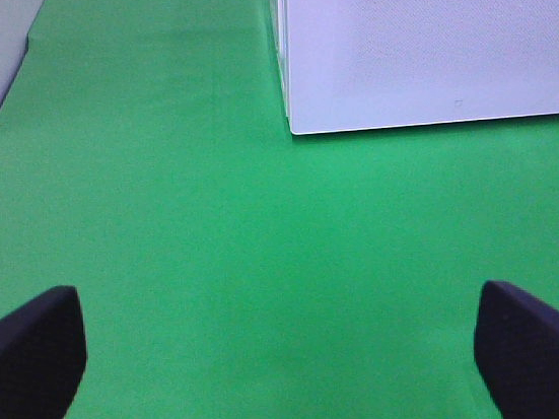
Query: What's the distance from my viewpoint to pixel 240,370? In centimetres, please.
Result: About 39.0 centimetres
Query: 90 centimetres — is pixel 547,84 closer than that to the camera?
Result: Yes
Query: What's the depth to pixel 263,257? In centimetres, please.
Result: About 45.8 centimetres
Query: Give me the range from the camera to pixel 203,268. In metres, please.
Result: About 0.452 metres
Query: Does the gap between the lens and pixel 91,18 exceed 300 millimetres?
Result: Yes
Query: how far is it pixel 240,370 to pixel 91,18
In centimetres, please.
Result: About 60.5 centimetres
